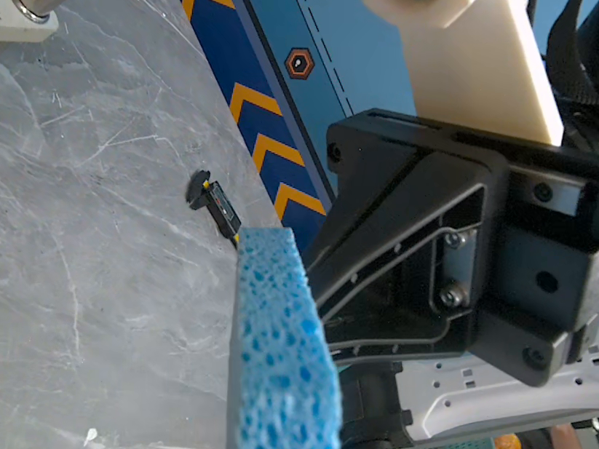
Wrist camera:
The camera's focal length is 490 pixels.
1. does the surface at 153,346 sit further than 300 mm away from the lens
yes
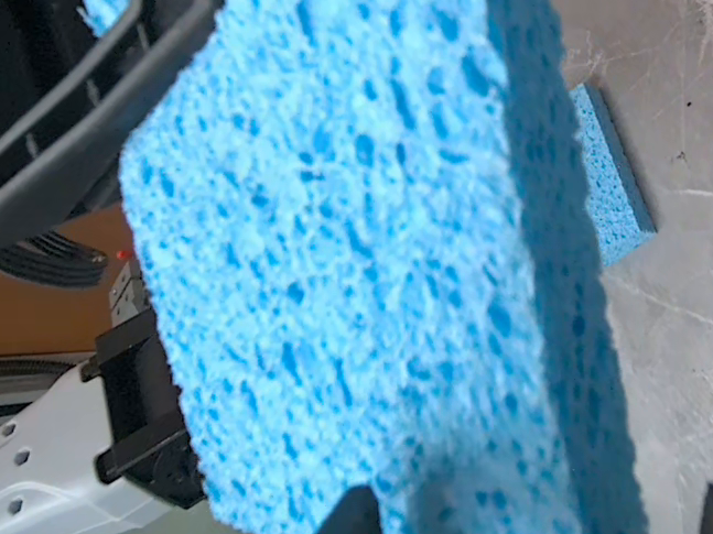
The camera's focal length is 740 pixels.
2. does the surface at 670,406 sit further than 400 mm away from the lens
no
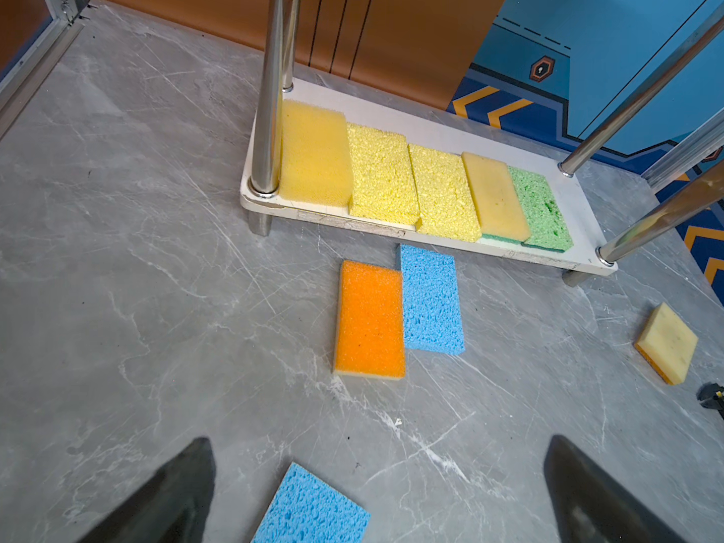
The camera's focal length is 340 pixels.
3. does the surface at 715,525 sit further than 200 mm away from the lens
yes
